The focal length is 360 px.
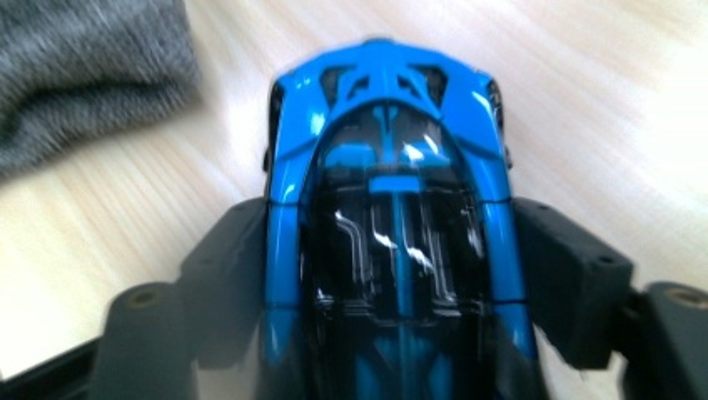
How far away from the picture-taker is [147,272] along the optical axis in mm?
109

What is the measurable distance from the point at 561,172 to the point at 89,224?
15.6 cm

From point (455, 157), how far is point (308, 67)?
4.5 cm

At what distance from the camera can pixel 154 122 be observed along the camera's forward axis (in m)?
0.128

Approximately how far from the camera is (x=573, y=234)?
0.234 feet

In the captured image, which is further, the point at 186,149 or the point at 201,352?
the point at 186,149

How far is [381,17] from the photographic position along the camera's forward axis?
0.148 meters

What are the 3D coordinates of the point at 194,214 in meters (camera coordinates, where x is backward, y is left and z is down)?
(-0.116, 0.051, 0.005)

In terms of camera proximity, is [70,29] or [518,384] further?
[70,29]

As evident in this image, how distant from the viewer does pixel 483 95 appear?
0.090 meters

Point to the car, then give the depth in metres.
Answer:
(384, 109), 0.090 metres

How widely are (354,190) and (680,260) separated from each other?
0.357 feet

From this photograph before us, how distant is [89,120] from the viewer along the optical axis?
0.385 feet

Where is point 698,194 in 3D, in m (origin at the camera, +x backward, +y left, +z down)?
(-0.121, -0.116, -0.002)

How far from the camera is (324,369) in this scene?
0.077m

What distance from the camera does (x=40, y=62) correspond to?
9.7 cm

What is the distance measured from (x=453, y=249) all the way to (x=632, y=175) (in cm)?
8.8

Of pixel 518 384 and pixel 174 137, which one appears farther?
pixel 174 137
